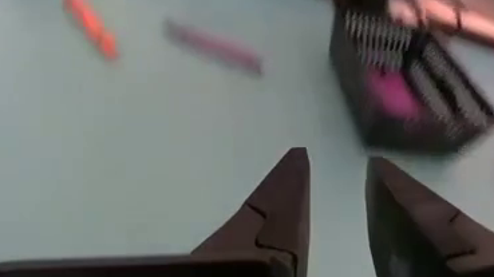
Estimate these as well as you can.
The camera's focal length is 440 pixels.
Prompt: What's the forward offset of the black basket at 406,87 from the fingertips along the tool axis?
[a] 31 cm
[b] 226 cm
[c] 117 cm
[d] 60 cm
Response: [a] 31 cm

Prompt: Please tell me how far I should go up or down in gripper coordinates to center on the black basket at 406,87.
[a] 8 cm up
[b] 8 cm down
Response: [b] 8 cm down

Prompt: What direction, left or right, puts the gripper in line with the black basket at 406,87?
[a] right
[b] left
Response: [a] right

